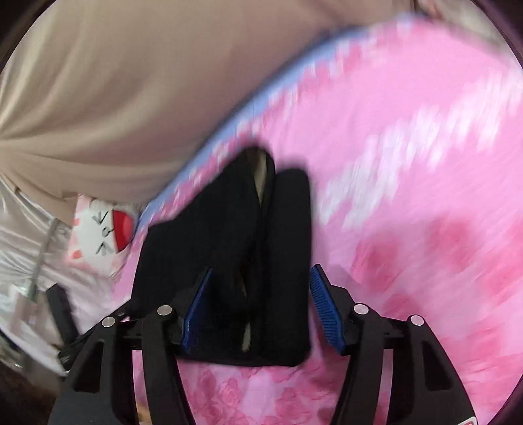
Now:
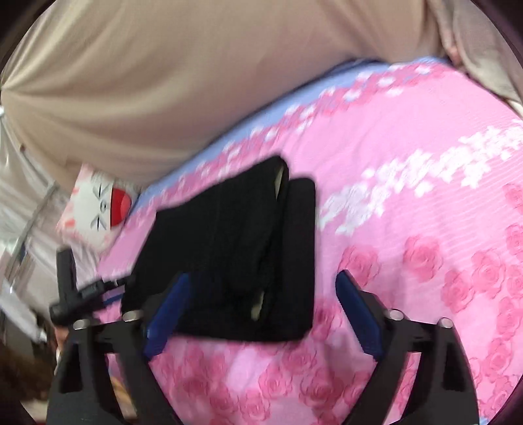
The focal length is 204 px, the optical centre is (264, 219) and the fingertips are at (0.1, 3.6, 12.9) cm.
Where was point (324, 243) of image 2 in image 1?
[331, 237]
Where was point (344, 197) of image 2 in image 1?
[347, 179]
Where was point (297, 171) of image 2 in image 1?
[288, 161]
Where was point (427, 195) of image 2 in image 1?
[445, 158]
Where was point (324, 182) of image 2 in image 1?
[320, 166]
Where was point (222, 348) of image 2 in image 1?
[234, 372]
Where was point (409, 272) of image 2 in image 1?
[440, 263]
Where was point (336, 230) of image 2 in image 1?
[344, 220]
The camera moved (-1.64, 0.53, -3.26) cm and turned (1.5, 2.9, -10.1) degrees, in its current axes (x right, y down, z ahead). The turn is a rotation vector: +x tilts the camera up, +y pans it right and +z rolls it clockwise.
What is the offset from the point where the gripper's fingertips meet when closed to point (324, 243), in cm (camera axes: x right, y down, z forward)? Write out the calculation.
Same point in image 1: (331, 237)
Lens distortion: too large to triangulate
Depth ≈ 18.6 cm
Right of the camera ≈ 5.7 cm
Down from the camera ≈ 2.2 cm
Offset = (right, down, depth) - fingertips = (5.7, 2.2, 18.6) - (0.1, 3.6, 12.9) = (5.6, -1.4, 5.7) cm
Between the fingers? no
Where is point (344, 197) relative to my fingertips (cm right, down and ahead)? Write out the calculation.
Same point in image 1: (347, 179)
Lens distortion: small
With the camera's turn undone = (347, 179) rotated by (-1.5, -2.9, 10.1) degrees = (340, 199)
Shift in x = 340 - 344 = -4 px, too small to triangulate
Depth ≈ 20.5 cm
Right of the camera ≈ 8.6 cm
Down from the camera ≈ -2.3 cm
Offset = (right, down, depth) - fingertips = (8.6, -2.3, 20.5) - (0.1, 3.6, 12.9) = (8.5, -5.9, 7.6) cm
Between the fingers? no
